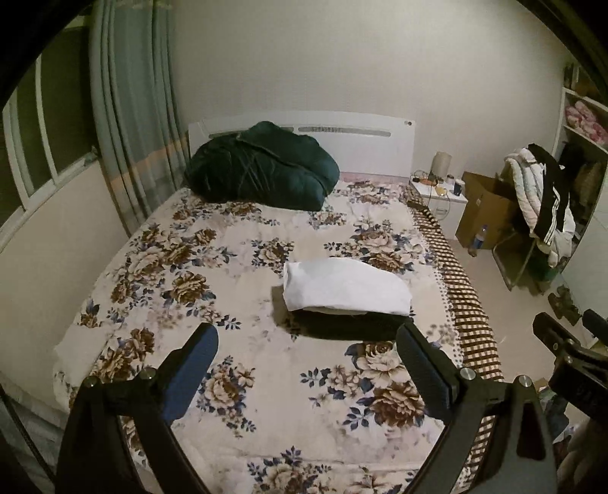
Question: Say the depth of point 409,398.
Answer: 513 millimetres

Question: What's the distance from my viewpoint to point 490,348?
Answer: 576 millimetres

Question: please estimate depth for point 369,157
Answer: 1669 millimetres

